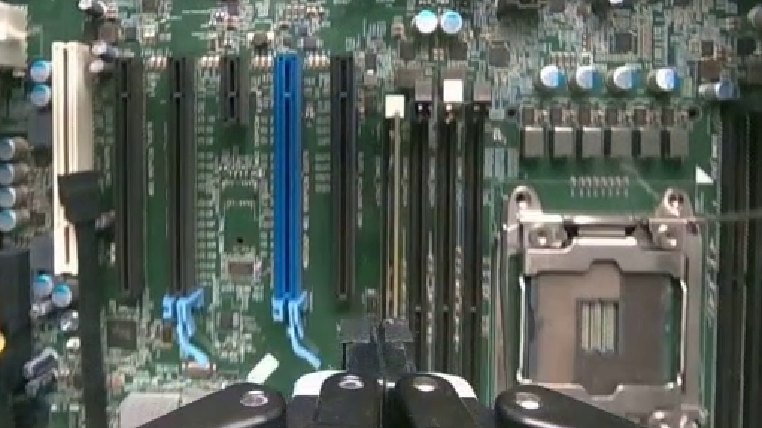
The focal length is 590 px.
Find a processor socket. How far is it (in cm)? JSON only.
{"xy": [612, 282], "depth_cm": 21.7}
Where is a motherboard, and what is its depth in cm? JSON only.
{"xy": [333, 139], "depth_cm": 22.0}
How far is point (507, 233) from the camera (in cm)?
21.9
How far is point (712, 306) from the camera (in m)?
0.218
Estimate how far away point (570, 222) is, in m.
0.214
